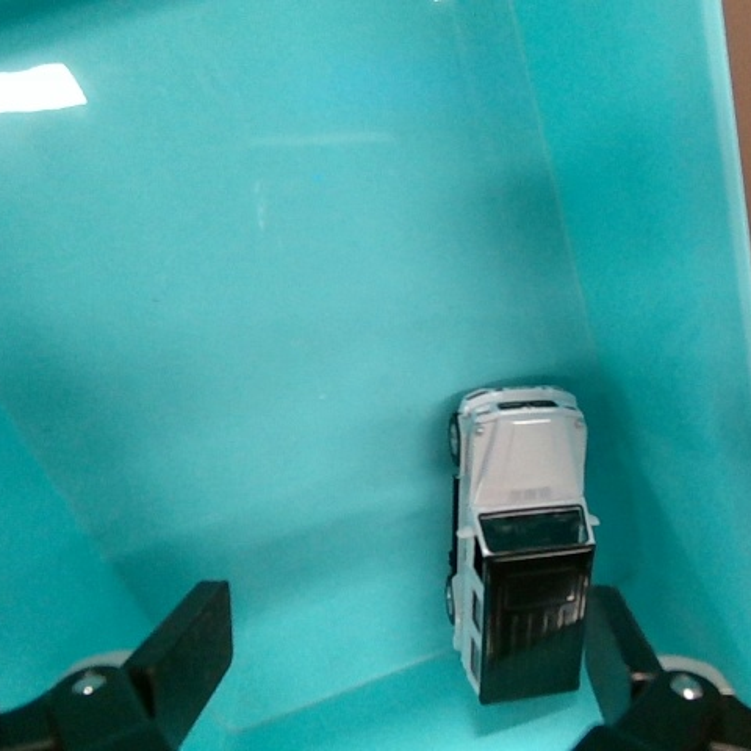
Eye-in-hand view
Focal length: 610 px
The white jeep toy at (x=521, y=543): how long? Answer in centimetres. 12.5
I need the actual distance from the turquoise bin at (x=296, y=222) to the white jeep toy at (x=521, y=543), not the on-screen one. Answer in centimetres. 14.3
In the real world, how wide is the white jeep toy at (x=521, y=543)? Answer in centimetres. 5.7
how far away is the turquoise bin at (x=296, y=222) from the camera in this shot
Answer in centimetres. 21.7
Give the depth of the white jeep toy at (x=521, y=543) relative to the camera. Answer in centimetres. 22.4
